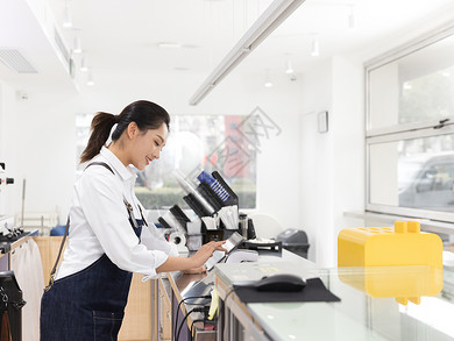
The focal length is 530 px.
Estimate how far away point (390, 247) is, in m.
1.592
